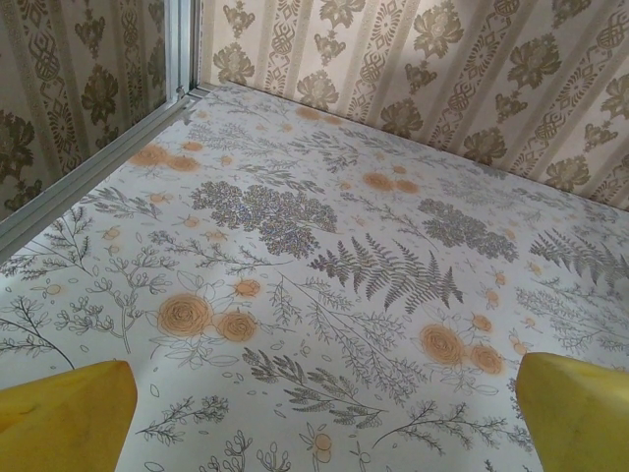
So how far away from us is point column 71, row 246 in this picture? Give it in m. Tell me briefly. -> Measured from the camera, point column 71, row 246 is 0.31 metres away.
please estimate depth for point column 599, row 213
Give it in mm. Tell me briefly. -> From where the picture was taken, point column 599, row 213 is about 589 millimetres away.
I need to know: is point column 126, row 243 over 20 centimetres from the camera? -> yes
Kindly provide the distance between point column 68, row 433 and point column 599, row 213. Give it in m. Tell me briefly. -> Point column 68, row 433 and point column 599, row 213 are 0.71 metres apart.
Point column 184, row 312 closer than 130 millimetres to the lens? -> no
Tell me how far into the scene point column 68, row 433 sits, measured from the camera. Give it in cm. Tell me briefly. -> Point column 68, row 433 lies at roughly 7 centimetres from the camera.
